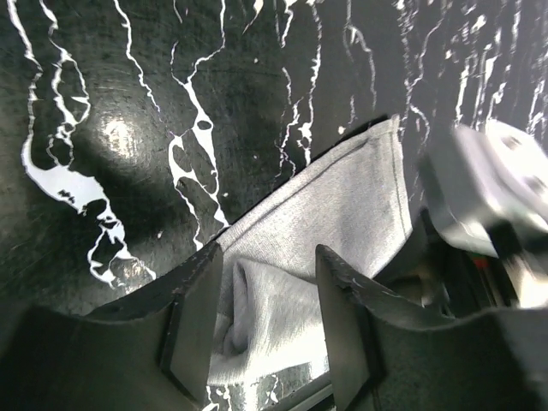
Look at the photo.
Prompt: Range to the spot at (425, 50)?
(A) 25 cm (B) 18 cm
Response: (A) 25 cm

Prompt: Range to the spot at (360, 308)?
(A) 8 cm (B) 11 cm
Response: (A) 8 cm

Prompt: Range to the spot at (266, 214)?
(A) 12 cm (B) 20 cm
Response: (B) 20 cm

